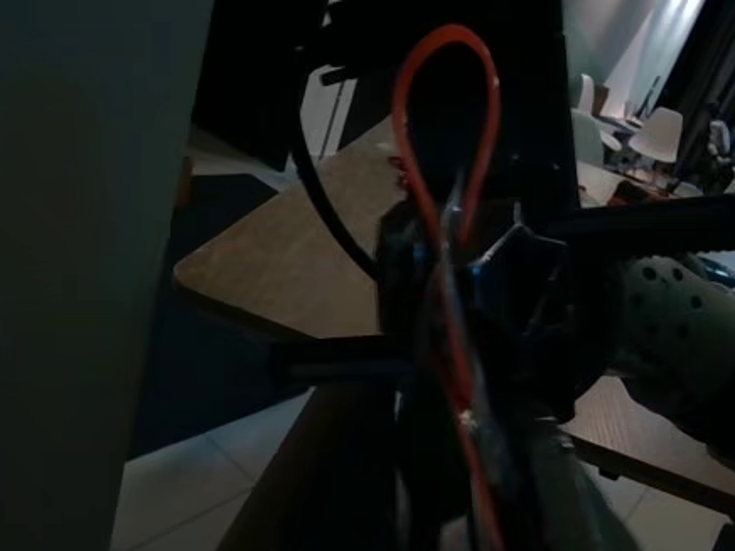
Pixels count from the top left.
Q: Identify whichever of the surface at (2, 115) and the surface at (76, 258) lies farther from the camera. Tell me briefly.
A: The surface at (76, 258) is the farther one.
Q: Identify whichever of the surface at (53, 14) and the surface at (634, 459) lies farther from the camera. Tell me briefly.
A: The surface at (634, 459) is the farther one.
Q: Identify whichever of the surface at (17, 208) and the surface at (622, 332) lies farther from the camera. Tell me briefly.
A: The surface at (17, 208) is the farther one.
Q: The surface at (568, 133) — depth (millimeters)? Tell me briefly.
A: Looks like 191 mm.
